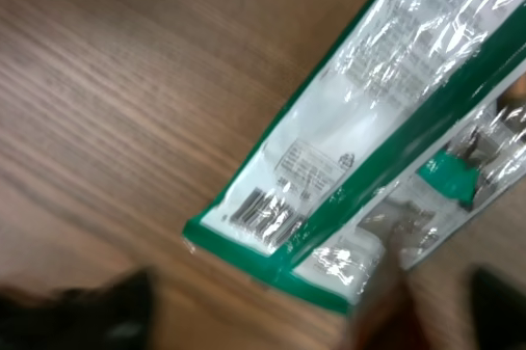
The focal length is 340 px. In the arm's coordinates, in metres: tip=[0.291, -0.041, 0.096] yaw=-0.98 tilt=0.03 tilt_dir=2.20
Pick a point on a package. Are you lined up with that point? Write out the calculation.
Package: pixel (477, 63)
Going straight down, the gripper lands at: (316, 148)
Gap right in the picture: about 0.075 m
Gap up in the picture: about 0.046 m
Picture right, in the arm's axes = (cos(yaw), sin(yaw)) = (cos(-0.98), sin(-0.98)) = (0.557, -0.830)
Picture up, in the arm's axes = (-sin(yaw), cos(yaw)) = (0.830, 0.557)
Move = gap right * picture right + gap up * picture up = 0.075 * (0.557, -0.830) + 0.046 * (0.830, 0.557) = (0.080, -0.037) m
New position = tip + move = (0.291, -0.041) + (0.080, -0.037) = (0.371, -0.078) m
Distance to move = sqrt(0.080^2 + (-0.037)^2) = 0.088 m
Lined up (within 0.02 m)? 0.088 >= 0.02, so no
